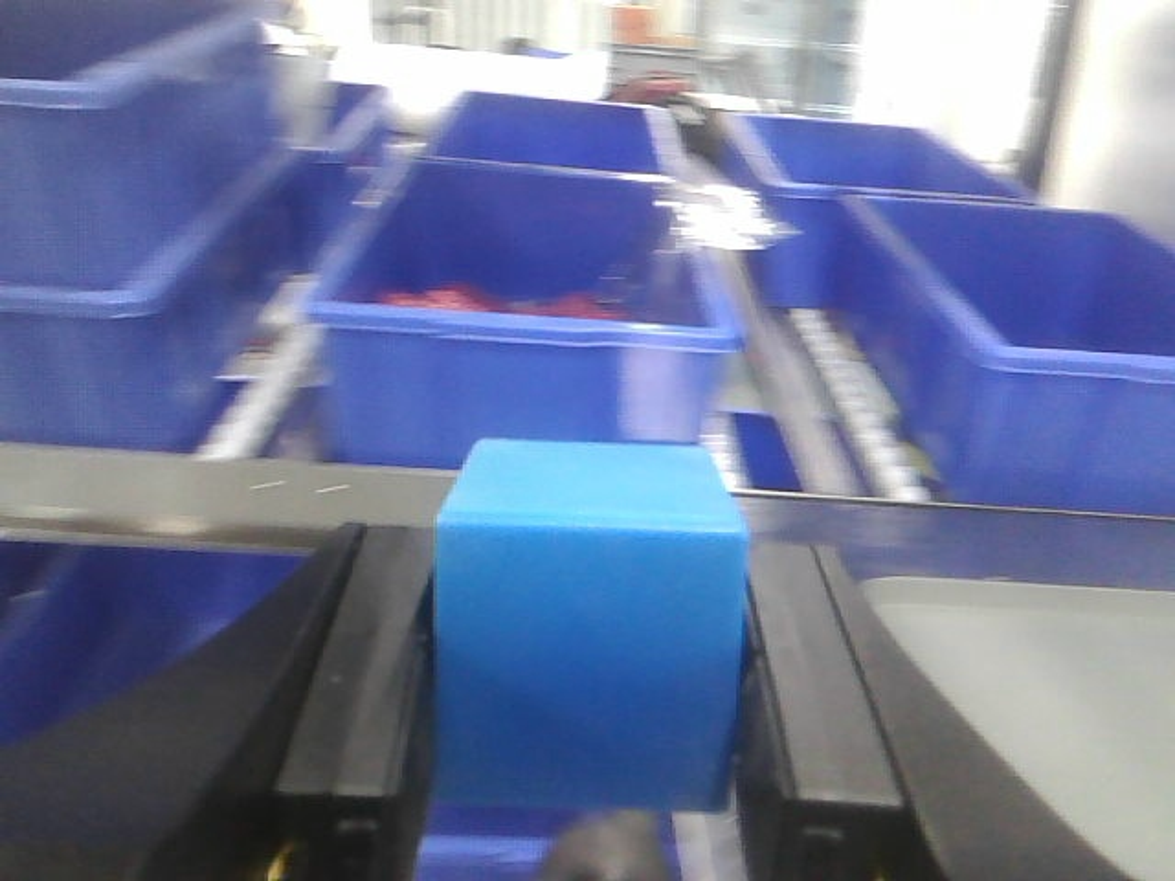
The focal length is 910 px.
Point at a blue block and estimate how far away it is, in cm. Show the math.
Position in the image: (593, 558)
Edges: (436, 621), (742, 629)
Size in the image = √((742 − 436)² + (629 − 621)²) = 306 px
Physical size ≈ 3.4 cm
Depth = focal length × physical size / size in the image = 910 × 3.4 / 306 = 10.1 cm
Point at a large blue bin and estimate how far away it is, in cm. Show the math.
Position in the image: (426, 380)
Edges: (325, 326), (719, 283)
Size in the image = √((719 − 325)² + (326 − 283)²) = 396 px
Physical size ≈ 35.1 cm
Depth = focal length × physical size / size in the image = 910 × 35.1 / 396 = 80.7 cm
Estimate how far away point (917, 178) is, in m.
1.56
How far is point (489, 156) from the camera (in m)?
1.42
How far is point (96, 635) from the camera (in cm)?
109.2
